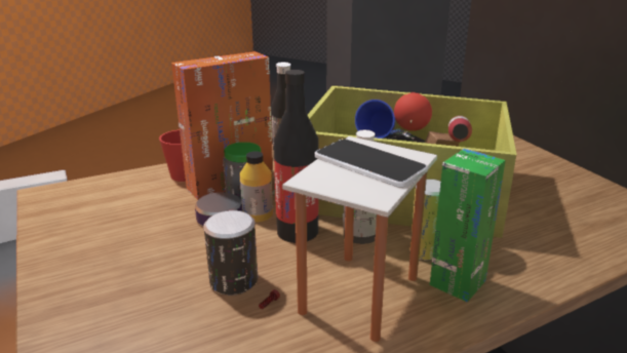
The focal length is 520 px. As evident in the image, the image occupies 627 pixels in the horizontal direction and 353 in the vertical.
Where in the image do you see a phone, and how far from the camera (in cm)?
[373,162], 71.7 cm

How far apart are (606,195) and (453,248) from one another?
53.9cm

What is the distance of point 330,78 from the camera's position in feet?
9.193

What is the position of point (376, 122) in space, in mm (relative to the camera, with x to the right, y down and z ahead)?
(138, -119, 1148)

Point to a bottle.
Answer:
(257, 188)

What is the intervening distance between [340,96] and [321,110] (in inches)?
4.89

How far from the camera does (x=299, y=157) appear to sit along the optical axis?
0.872 metres

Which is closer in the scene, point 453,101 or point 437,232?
point 437,232

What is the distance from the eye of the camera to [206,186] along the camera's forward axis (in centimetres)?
109.1

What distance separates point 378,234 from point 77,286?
0.493 meters

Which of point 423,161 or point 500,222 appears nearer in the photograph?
point 423,161

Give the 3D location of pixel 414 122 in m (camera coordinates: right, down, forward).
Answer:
(0.211, -0.113, 1.081)

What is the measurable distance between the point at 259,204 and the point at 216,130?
17.8 centimetres

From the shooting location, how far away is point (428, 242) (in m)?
0.869

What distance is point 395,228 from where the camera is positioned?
0.984m

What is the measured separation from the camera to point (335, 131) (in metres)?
1.267

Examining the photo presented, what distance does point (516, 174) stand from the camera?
1.182m

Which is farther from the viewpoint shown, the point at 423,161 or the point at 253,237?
the point at 253,237

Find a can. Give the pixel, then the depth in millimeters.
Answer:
(231,252), 784 millimeters

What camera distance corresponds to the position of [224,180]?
110.9 cm
